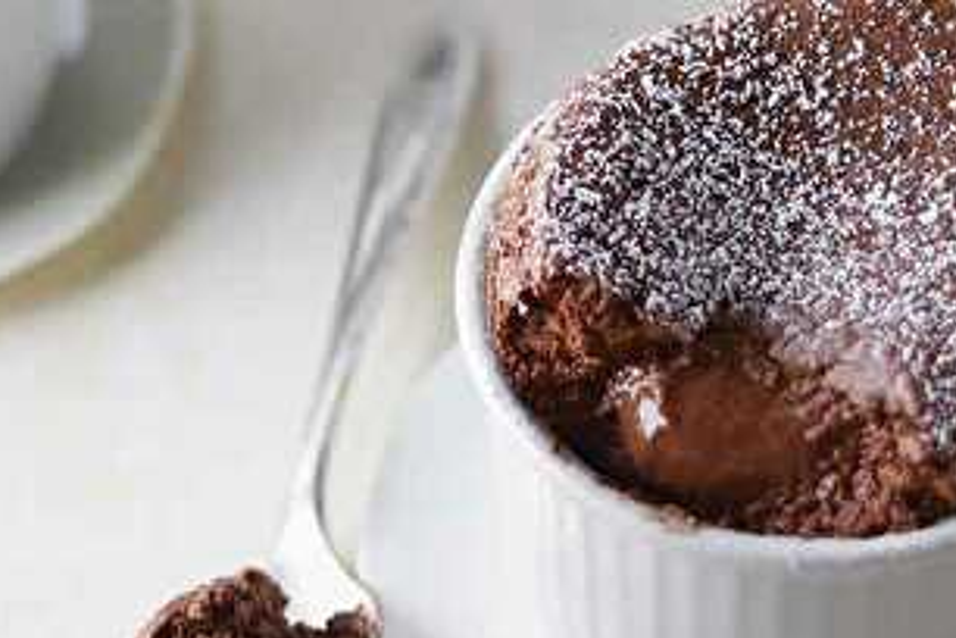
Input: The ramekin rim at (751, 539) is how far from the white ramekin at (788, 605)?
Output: 1.1 centimetres
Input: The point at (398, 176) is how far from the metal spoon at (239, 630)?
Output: 10.3 centimetres
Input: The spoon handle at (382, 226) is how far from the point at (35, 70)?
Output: 6.3 centimetres
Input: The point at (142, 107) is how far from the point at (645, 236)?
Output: 15.2 centimetres
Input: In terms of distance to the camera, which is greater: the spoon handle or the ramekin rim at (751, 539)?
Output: the spoon handle
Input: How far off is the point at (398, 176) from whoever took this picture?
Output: 60.7 centimetres
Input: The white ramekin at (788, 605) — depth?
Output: 49.4 centimetres
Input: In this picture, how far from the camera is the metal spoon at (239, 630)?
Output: 53.0 centimetres
